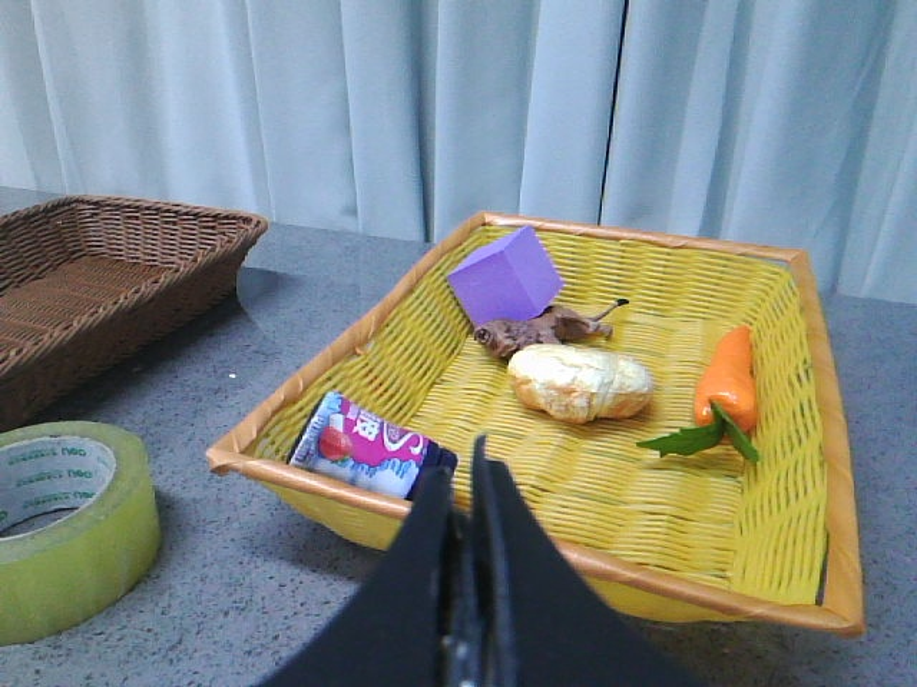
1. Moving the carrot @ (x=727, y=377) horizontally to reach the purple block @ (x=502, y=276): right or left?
left
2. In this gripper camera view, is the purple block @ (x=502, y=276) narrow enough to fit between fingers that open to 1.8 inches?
No
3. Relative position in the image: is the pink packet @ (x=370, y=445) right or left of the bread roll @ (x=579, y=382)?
left
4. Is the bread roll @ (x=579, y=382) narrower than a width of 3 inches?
Yes
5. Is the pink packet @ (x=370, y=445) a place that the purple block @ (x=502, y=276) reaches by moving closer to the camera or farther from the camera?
closer
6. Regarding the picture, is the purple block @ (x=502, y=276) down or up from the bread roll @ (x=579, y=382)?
up
